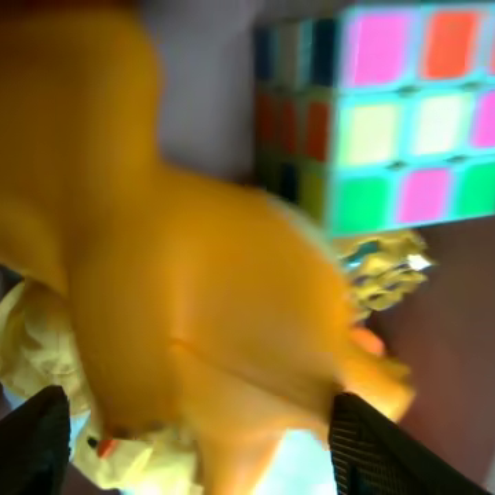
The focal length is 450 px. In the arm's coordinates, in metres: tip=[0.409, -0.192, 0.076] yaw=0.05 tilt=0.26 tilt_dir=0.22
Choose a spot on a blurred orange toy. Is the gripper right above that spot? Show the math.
Blurred orange toy: at (173, 275)
Where the gripper would land: (197, 406)
Error right in the picture ≈ -0.004 m
Error up in the picture ≈ 0.028 m
Picture right, in the arm's axes = (cos(yaw), sin(yaw)) = (cos(0.05), sin(0.05)) = (0.999, 0.050)
Picture up, in the arm's axes = (-sin(yaw), cos(yaw)) = (-0.050, 0.999)
Move = error right × picture right + error up × picture up = -0.004 × (0.999, 0.050) + 0.028 × (-0.050, 0.999) = (-0.005, 0.028) m
Goal = tip + move = (0.409, -0.192) + (-0.005, 0.028) = (0.404, -0.164) m
Distance to move = √((-0.005)² + 0.028²) = 0.028 m
Lined up (within 0.02 m)? 0.028 ≥ 0.02, so no
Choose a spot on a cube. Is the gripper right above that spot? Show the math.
Cube: at (421, 110)
Where the gripper would land: (197, 406)
Error right in the picture ≈ 0.062 m
Error up in the picture ≈ 0.057 m
Picture right, in the arm's axes = (cos(yaw), sin(yaw)) = (cos(0.05), sin(0.05)) = (0.999, 0.050)
Picture up, in the arm's axes = (-sin(yaw), cos(yaw)) = (-0.050, 0.999)
Move = error right × picture right + error up × picture up = 0.062 × (0.999, 0.050) + 0.057 × (-0.050, 0.999) = (0.059, 0.060) m
Goal = tip + move = (0.409, -0.192) + (0.059, 0.060) = (0.468, -0.132) m
Distance to move = √(0.059² + 0.060²) = 0.084 m
Lined up (within 0.02 m)? 0.084 ≥ 0.02, so no
